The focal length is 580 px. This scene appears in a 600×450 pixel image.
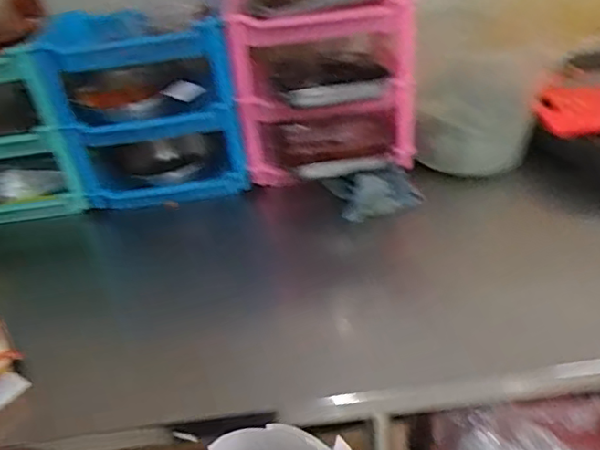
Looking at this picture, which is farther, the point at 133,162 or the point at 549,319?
the point at 133,162

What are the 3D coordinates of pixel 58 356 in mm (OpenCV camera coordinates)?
(-427, 233, 1035)

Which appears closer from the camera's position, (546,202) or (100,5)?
(546,202)

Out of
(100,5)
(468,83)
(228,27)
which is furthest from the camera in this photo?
(100,5)

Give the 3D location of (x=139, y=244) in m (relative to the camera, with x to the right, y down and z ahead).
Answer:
(-0.296, 0.035, 1.076)

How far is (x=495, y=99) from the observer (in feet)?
3.30

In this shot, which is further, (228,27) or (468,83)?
(468,83)

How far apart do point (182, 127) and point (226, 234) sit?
0.719 ft

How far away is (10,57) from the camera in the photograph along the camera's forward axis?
0.88 metres

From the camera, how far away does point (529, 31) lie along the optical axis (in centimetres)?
109.3

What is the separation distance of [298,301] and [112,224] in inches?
14.62

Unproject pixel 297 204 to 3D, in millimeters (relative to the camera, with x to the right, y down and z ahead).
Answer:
(-5, -38, 1062)

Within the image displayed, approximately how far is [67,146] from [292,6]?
44.0 cm

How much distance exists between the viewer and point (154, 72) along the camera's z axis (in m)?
0.95

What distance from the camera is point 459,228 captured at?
1.05 m

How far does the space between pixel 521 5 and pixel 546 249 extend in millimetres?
445

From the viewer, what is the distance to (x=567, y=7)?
3.505 ft

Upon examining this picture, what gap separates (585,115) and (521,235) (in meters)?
0.23

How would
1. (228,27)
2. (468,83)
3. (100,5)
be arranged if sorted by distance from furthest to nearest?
1. (100,5)
2. (468,83)
3. (228,27)

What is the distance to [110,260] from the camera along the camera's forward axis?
1.07 metres

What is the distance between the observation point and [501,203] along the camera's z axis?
1.04 m

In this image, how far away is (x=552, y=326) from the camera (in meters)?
1.01

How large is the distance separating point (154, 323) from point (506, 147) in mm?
710
